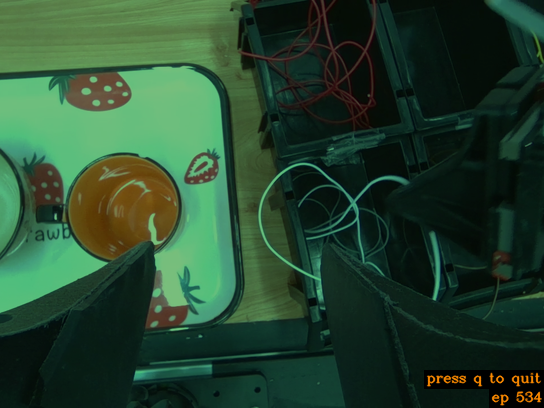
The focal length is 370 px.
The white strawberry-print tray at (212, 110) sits 26.3 centimetres from the gripper's fingertips.
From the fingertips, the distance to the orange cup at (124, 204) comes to 24.1 centimetres.
